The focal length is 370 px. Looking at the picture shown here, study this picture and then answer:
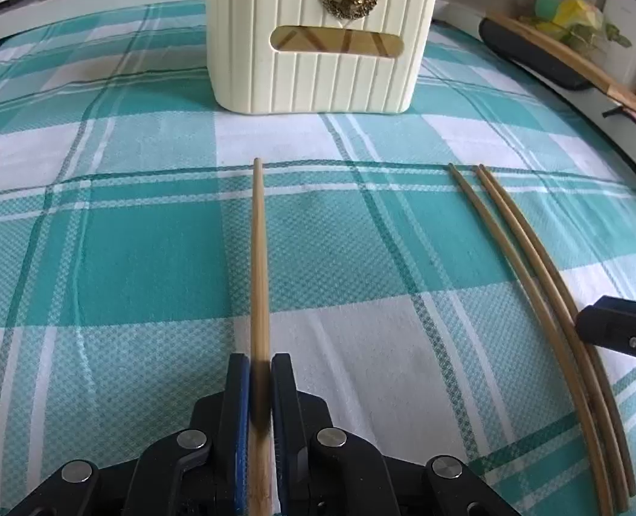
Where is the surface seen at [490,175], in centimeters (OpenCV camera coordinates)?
(12.5, -5.9, 24.3)

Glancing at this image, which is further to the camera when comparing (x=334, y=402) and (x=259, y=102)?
(x=259, y=102)

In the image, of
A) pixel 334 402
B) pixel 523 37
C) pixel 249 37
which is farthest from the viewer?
pixel 523 37

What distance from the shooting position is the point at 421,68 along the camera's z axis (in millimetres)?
393

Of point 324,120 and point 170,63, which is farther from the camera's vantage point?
point 170,63

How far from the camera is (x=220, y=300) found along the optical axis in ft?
0.476

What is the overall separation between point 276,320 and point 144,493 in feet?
0.308

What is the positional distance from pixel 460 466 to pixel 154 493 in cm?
6.2

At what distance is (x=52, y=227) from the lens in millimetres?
154

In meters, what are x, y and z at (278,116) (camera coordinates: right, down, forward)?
(-0.026, -0.102, 0.253)

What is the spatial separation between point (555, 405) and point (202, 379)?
15.3 centimetres

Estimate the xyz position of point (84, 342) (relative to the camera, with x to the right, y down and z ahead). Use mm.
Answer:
(-89, 33, 120)

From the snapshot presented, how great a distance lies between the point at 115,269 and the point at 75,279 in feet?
0.064

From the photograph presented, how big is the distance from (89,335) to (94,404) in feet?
0.097

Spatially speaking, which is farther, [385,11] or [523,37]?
[523,37]

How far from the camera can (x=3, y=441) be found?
3.34 inches

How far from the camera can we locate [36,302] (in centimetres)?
12.5

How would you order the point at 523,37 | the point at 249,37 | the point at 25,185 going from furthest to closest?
the point at 523,37 → the point at 249,37 → the point at 25,185

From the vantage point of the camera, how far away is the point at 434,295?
0.542 feet

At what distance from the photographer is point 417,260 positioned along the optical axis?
6.99 inches

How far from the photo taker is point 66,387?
0.349 feet

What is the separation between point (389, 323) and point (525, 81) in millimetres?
554

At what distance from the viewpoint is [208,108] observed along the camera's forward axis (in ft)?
0.817
